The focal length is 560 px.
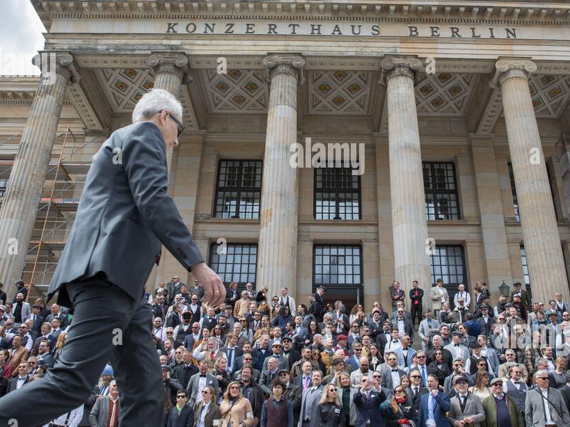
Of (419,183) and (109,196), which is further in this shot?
(419,183)

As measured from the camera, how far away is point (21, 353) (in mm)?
11737

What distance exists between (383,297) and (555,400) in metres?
16.6

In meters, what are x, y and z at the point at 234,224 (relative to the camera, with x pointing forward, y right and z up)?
(27.79, -2.46, -0.55)

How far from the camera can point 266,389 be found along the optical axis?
420 inches

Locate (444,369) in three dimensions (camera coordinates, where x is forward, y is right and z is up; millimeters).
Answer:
(11272, 3241, -3167)

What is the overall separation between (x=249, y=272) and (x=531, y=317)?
608 inches

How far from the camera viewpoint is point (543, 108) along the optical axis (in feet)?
91.8

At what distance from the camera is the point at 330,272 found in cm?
2698

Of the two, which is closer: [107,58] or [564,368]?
[564,368]

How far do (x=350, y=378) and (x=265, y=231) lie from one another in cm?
1122

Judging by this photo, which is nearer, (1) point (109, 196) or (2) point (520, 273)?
(1) point (109, 196)

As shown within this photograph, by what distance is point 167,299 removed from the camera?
18334 mm

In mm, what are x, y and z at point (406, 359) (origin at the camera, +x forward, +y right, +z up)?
(12641, 2754, -3314)

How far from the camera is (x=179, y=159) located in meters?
28.8

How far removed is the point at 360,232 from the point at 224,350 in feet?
50.4

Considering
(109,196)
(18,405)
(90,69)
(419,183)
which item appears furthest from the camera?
(90,69)

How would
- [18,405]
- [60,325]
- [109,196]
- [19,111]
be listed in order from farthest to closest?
[19,111]
[60,325]
[109,196]
[18,405]

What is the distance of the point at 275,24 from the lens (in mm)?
24213

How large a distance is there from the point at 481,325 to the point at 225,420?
28.4 feet

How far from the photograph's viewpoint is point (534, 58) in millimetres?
23207

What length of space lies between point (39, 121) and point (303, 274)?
513 inches

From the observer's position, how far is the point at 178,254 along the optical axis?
306 centimetres
